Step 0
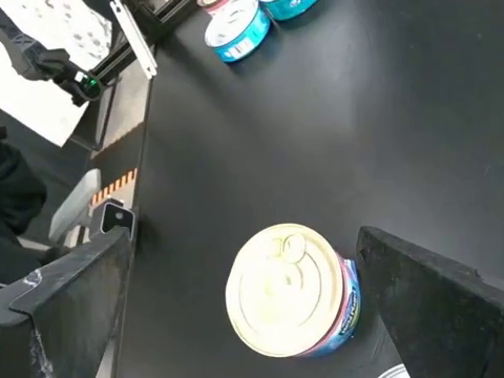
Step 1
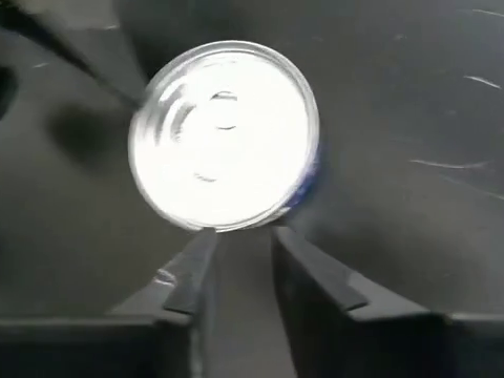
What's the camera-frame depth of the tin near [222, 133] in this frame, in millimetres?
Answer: about 149mm
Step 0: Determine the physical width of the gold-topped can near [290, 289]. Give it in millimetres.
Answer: about 88mm
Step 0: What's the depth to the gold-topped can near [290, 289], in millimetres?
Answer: about 217mm
